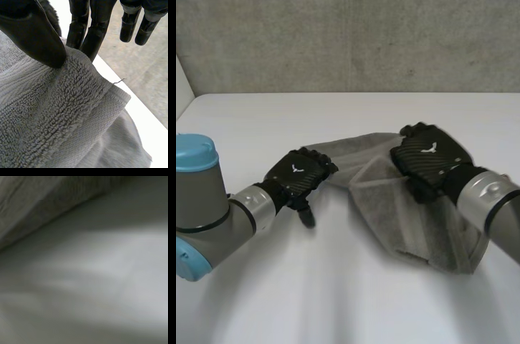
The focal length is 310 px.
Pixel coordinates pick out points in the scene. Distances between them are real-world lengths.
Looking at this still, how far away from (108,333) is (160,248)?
0.202 ft

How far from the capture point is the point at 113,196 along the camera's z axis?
25.4 centimetres

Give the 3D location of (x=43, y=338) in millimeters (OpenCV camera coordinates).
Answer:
(-22, 43, 172)

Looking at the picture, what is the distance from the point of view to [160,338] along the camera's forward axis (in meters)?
0.151

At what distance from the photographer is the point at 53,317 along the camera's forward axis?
181 mm

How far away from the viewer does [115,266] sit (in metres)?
0.194

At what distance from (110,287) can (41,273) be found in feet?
0.177

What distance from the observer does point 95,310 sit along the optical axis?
0.175 meters

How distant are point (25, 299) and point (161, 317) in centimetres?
8.4

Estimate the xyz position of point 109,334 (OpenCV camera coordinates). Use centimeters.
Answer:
(1.2, 3.7, 16.1)

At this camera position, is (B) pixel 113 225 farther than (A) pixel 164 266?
Yes

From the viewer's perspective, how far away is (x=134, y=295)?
173mm

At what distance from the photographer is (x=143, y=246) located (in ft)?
0.648

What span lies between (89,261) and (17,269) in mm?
57

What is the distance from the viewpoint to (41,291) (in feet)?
0.657

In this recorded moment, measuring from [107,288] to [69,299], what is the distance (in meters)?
0.023

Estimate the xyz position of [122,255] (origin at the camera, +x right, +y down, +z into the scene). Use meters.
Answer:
(0.023, -0.003, 0.198)

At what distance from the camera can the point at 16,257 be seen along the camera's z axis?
0.240 m
